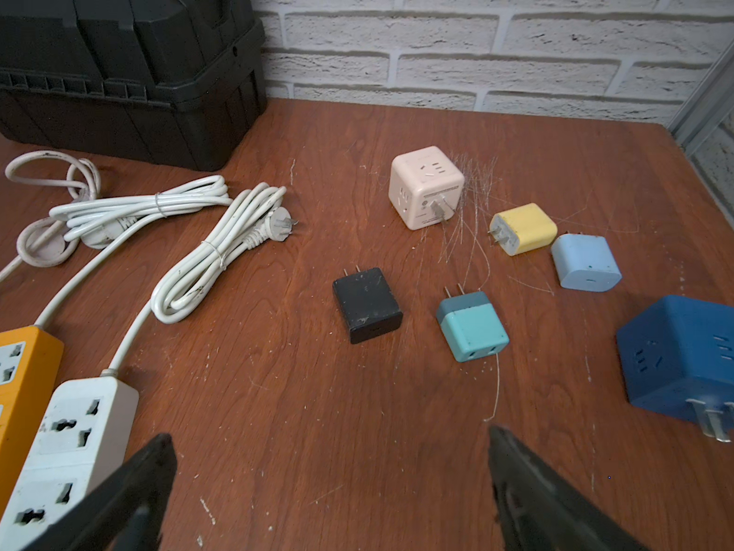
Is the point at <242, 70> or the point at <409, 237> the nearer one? point at <409, 237>
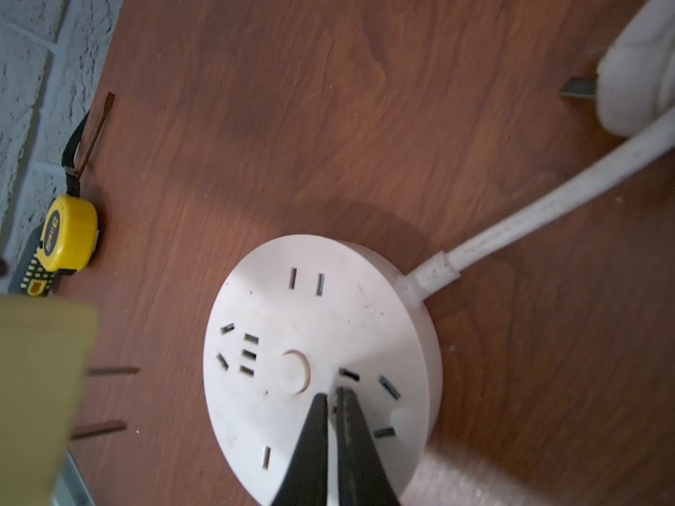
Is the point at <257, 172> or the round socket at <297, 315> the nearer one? round socket at <297, 315>
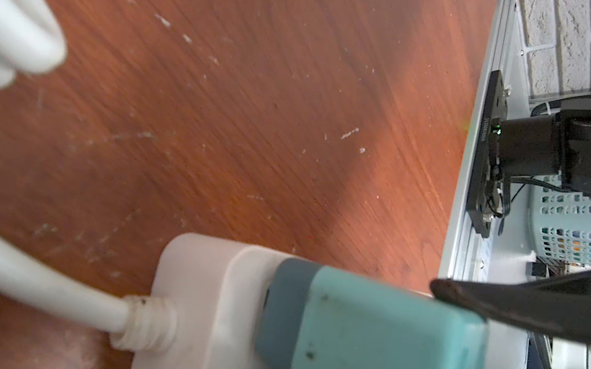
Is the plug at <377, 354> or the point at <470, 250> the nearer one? plug at <377, 354>
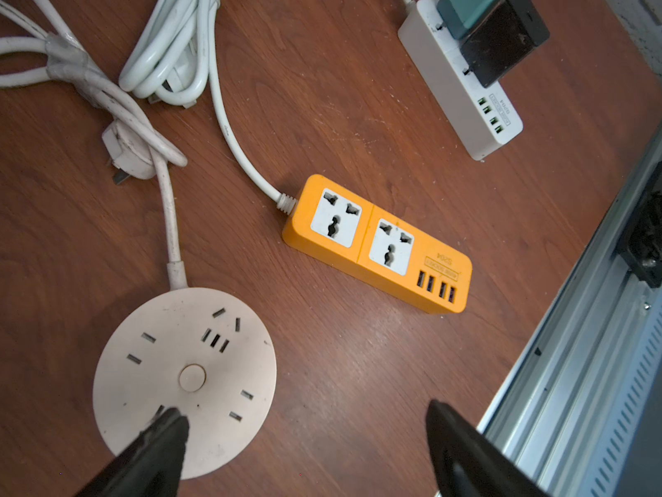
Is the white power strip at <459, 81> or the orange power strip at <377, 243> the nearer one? orange power strip
